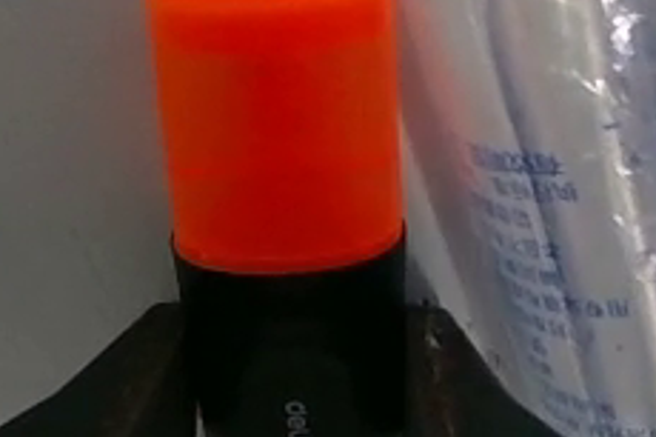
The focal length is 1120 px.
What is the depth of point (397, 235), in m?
0.128
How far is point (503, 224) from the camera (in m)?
0.109
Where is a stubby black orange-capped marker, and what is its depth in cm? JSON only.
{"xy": [269, 47], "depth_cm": 11.0}
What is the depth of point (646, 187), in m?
0.102
